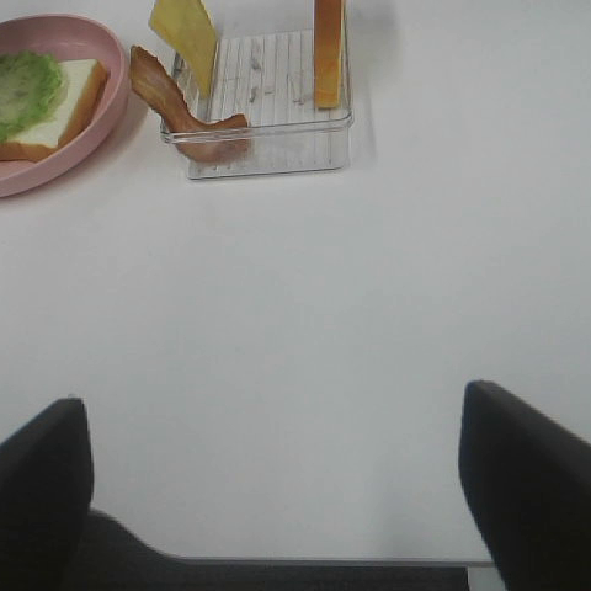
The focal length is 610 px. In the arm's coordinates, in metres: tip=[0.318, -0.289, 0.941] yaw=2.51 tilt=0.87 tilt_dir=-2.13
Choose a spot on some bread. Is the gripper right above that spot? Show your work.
Bread: pixel (33, 144)
Going straight down, the gripper lands at: (290, 541)
Offset right in the picture ≈ -0.189 m
Offset up in the picture ≈ 0.280 m
Picture right, in the arm's axes = (cos(yaw), sin(yaw)) = (cos(2.51), sin(2.51)) = (-0.807, 0.590)
Picture up, in the arm's axes = (-sin(yaw), cos(yaw)) = (-0.590, -0.807)
Move = offset right × picture right + offset up × picture up = -0.189 × (-0.807, 0.590) + 0.280 × (-0.590, -0.807) = (-0.013, -0.337) m
Goal = tip + move = (0.318, -0.289) + (-0.013, -0.337) = (0.305, -0.626) m
Distance to move = √((-0.013)² + (-0.337)²) = 0.337 m
Lined up (within 0.02 m)? 0.337 ≥ 0.02, so no
